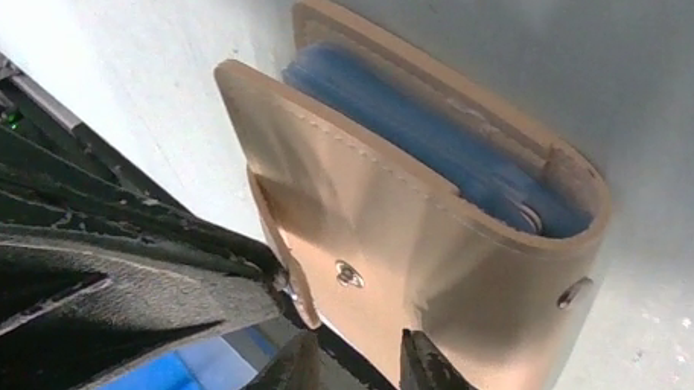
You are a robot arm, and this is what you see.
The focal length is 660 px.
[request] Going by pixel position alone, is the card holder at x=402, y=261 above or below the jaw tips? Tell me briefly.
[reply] In the photo, the card holder at x=402, y=261 is above the jaw tips.
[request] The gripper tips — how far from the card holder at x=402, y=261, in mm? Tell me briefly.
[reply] The separation between the fingertips and the card holder at x=402, y=261 measures 30 millimeters.
